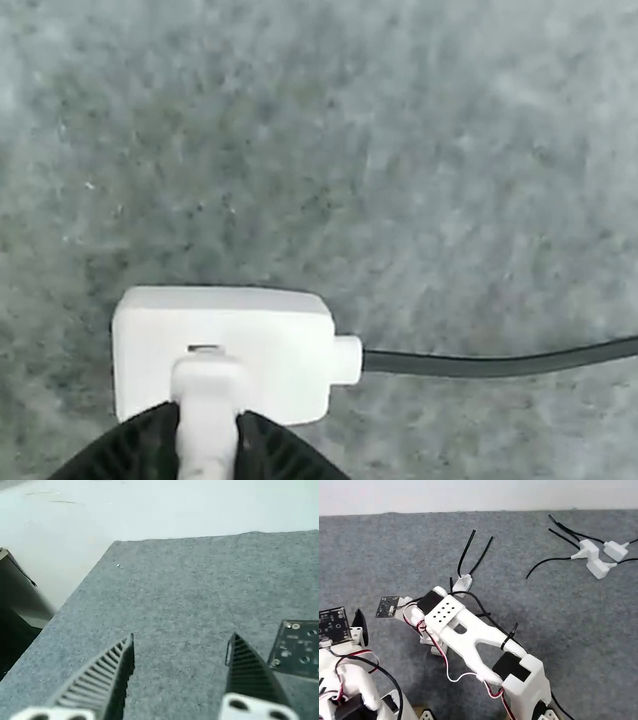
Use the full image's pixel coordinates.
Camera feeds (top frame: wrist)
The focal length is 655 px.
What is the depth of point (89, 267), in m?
0.157
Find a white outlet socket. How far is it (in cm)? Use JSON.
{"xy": [225, 356], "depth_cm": 14.0}
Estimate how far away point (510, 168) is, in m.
0.153
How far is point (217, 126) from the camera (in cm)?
14.7
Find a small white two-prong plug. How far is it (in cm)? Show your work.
Location: (206, 411)
Opposite edges: (175, 448), (236, 449)
Size in the image = sqrt((236 - 175)**2 + (449 - 448)**2) = 61 px
Real size ~ 1.2 cm
Depth = focal length * real size / size in the image = 655 * 1.2 / 61 = 12.9 cm
